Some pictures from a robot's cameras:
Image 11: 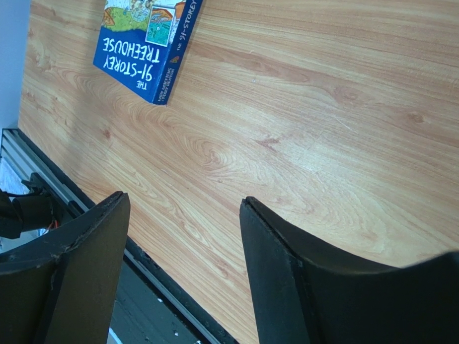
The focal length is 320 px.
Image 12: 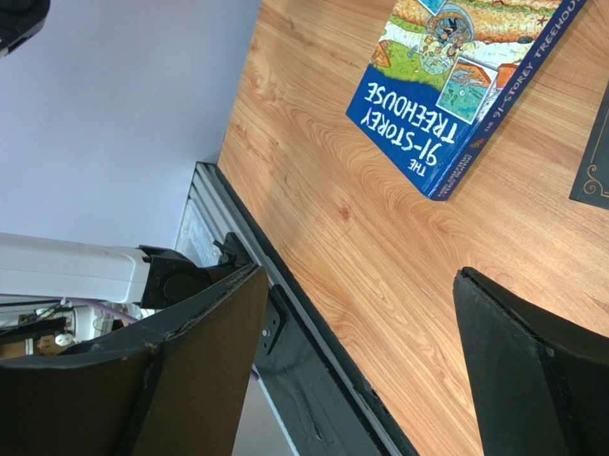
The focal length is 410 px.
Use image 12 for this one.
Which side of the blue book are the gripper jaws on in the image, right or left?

Left.

